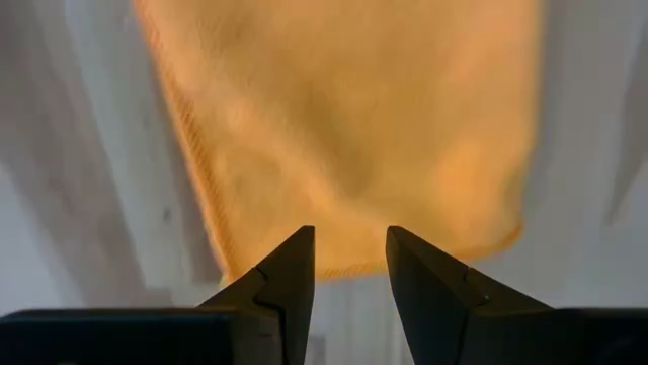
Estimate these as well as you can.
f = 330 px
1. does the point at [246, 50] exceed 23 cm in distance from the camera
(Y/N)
N
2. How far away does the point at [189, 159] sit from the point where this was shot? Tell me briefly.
Depth: 14.7 cm.
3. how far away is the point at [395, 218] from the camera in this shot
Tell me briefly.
The point at [395, 218] sits about 16.5 cm away.
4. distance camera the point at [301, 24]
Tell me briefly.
I'd say 13.0 cm.
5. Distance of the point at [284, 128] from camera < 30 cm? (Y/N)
Y
